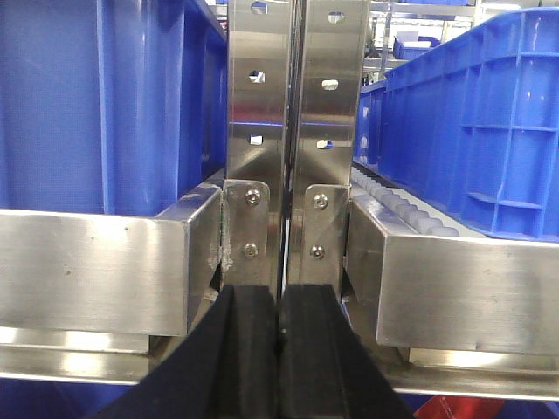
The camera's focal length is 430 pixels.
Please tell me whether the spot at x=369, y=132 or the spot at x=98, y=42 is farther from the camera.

spot at x=369, y=132

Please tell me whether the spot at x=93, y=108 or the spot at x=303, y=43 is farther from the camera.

spot at x=303, y=43

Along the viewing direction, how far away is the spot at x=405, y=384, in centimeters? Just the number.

26.8

